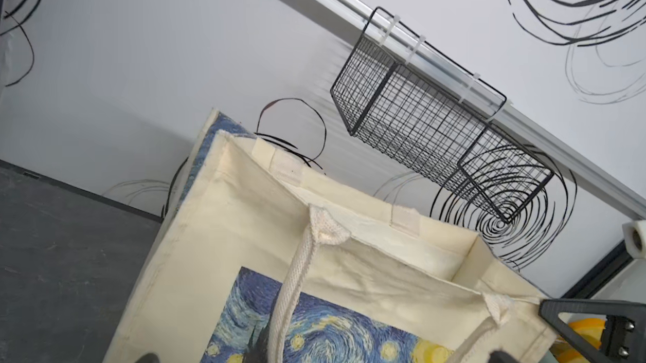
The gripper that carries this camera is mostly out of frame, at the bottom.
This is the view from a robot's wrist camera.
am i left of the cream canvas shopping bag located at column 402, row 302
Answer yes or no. Yes
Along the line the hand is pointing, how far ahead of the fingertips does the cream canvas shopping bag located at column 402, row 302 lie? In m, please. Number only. 0.146
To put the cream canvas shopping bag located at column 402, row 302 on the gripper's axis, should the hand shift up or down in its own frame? down
